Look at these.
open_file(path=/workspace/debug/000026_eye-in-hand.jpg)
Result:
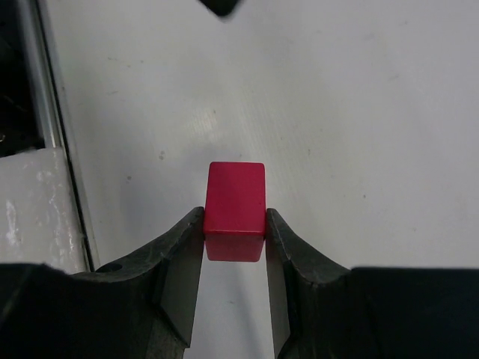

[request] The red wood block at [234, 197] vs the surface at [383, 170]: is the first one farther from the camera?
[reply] nope
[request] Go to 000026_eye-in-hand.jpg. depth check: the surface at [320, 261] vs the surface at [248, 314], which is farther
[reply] the surface at [248, 314]
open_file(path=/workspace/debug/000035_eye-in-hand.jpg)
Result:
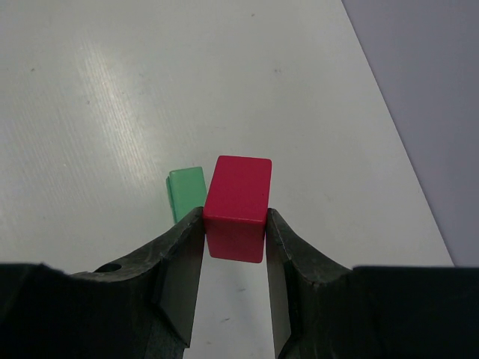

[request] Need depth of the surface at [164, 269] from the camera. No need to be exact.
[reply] 8 centimetres
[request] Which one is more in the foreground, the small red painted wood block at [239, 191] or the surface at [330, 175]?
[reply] the small red painted wood block at [239, 191]
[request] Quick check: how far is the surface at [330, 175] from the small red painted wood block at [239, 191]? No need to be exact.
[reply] 27 centimetres
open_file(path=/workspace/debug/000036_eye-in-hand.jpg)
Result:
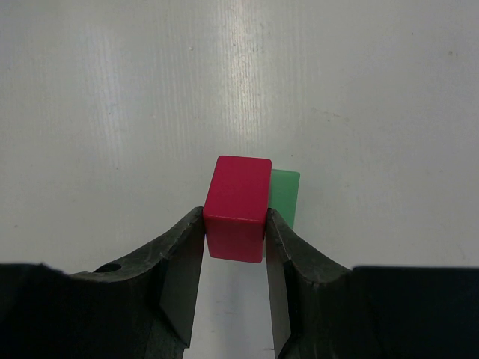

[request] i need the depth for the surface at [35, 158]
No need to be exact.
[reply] 27 centimetres
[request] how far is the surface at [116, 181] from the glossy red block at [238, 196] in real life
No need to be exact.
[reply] 18 centimetres
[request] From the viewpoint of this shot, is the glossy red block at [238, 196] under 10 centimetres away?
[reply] nope
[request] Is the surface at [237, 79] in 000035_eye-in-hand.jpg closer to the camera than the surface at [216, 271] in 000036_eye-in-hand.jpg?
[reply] nope
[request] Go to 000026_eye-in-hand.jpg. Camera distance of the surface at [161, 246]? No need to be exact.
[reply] 9 centimetres
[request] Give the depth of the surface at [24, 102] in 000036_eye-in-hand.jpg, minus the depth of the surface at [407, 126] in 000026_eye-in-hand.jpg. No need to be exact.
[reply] -7 centimetres
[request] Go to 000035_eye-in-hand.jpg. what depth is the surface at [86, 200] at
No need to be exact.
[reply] 31 centimetres
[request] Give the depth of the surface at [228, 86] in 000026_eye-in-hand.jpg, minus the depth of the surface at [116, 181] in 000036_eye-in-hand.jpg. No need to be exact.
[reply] 7 centimetres
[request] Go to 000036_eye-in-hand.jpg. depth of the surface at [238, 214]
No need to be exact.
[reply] 13 centimetres
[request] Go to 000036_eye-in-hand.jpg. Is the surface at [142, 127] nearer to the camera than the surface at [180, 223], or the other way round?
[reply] the surface at [180, 223]
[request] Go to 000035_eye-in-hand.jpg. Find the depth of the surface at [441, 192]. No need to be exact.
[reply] 40 centimetres
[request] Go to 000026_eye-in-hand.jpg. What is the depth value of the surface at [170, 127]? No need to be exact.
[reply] 32 centimetres
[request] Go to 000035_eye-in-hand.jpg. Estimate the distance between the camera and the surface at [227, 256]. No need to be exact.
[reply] 16 centimetres
